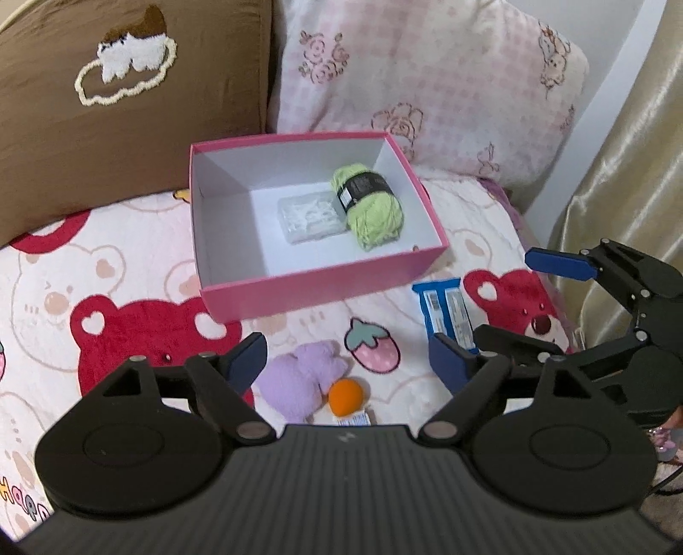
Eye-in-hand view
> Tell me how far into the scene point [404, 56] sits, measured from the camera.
Approximately 39.0 cm.
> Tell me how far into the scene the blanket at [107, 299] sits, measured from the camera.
Approximately 34.1 cm.
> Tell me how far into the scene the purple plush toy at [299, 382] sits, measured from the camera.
Approximately 33.1 cm.
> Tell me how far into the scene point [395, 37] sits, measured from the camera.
Approximately 36.3 cm.
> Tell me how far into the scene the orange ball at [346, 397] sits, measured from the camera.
Approximately 33.5 cm.
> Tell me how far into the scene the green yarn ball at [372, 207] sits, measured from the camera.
Approximately 42.8 cm.
